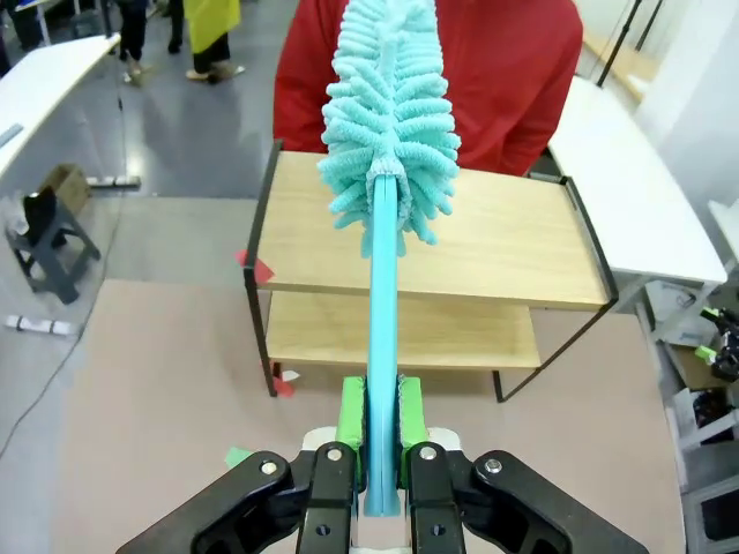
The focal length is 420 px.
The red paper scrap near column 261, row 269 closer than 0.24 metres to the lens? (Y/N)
N.
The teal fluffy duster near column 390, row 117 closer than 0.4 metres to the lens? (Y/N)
Y.
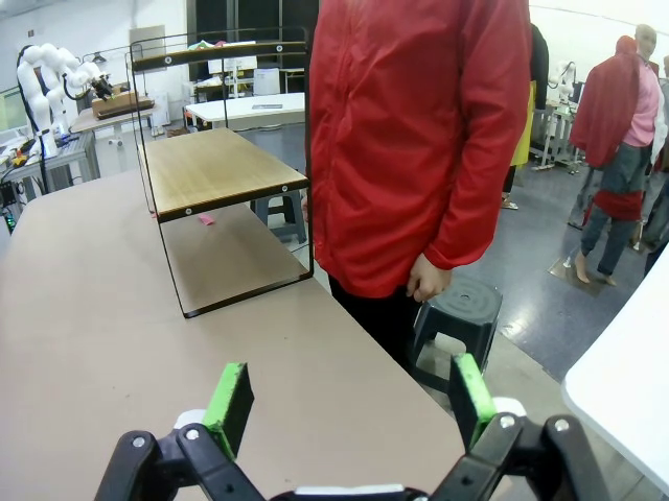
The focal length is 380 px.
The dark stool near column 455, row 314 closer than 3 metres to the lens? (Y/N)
Y.
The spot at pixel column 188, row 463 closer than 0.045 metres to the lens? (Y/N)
N.
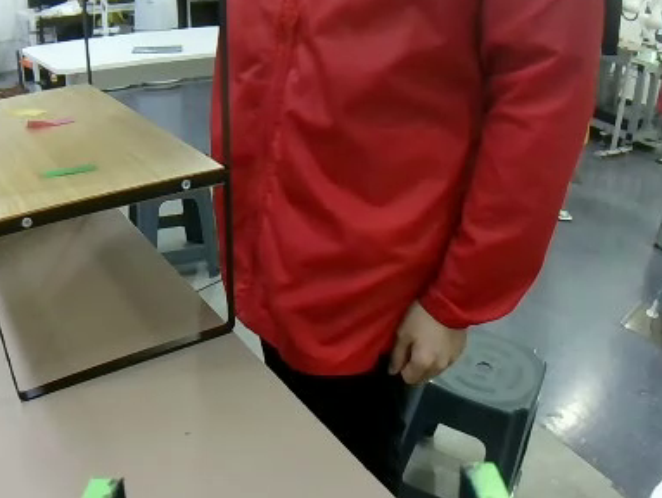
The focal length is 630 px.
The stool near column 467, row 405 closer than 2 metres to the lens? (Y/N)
Y.
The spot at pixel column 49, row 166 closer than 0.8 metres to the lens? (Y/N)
Y.
